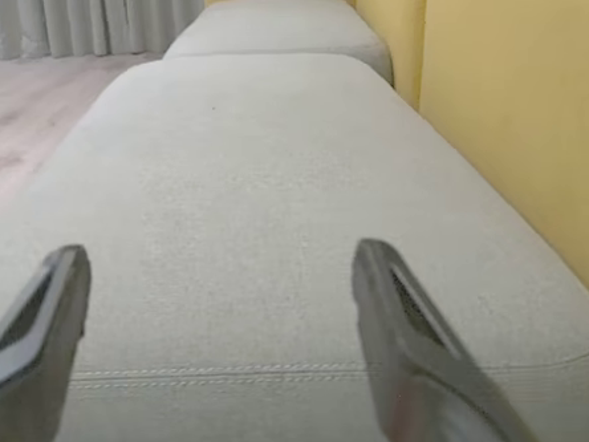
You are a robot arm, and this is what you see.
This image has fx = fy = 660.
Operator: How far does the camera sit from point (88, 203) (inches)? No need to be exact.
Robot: 25 in
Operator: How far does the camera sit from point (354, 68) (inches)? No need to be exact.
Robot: 49 in
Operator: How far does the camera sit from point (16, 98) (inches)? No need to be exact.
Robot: 99 in
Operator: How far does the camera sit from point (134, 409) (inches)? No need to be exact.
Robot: 17 in
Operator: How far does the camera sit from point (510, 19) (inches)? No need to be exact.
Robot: 33 in
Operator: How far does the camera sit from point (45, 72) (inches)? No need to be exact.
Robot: 118 in
